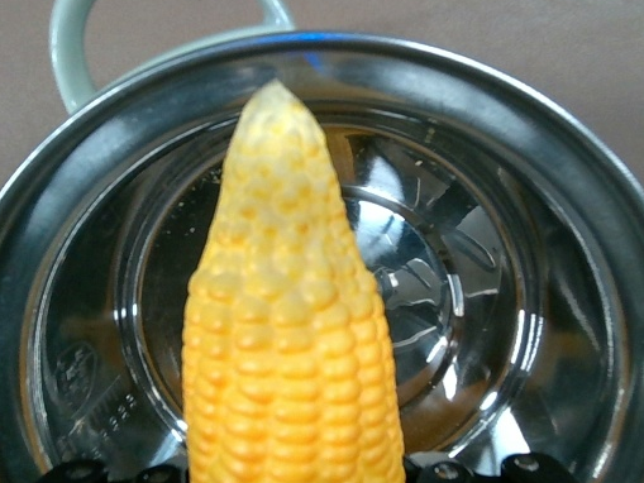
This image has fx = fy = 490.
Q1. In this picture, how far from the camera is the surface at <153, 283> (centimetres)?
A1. 23.2 cm.

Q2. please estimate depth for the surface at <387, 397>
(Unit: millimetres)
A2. 102 mm.

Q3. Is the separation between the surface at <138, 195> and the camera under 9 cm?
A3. No.

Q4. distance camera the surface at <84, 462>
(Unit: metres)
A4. 0.111 m.

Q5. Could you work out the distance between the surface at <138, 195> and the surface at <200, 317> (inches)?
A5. 4.2 in.

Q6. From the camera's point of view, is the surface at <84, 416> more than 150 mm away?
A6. Yes.

